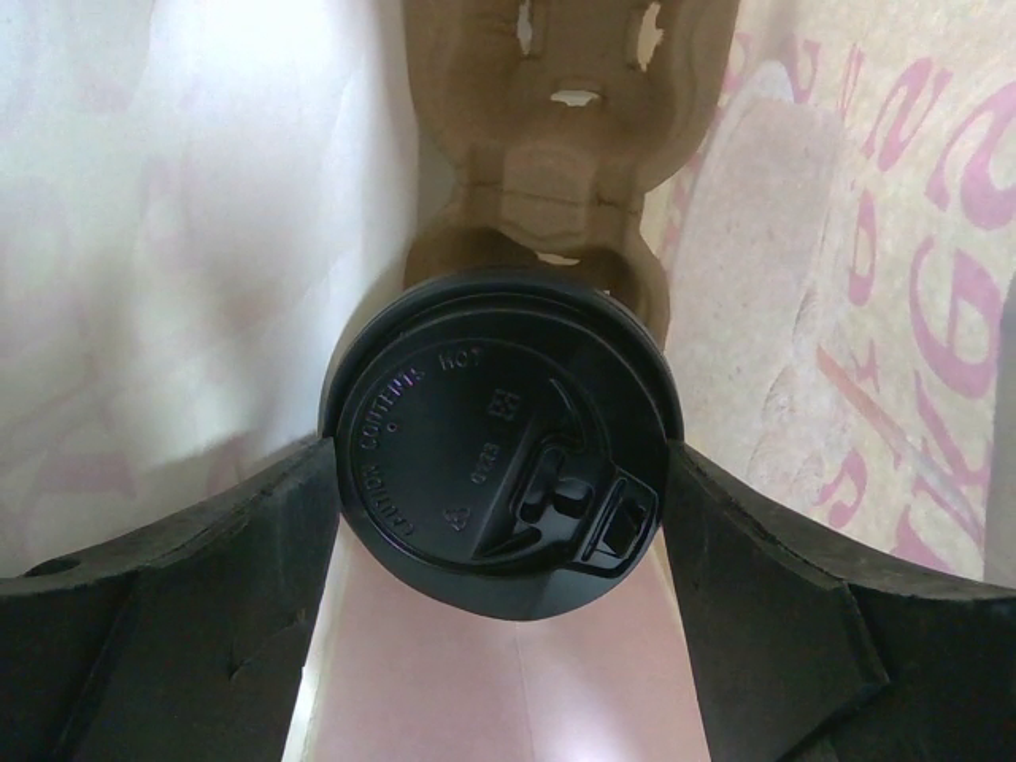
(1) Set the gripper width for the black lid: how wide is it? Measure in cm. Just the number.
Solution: 8
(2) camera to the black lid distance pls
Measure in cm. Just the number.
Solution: 14
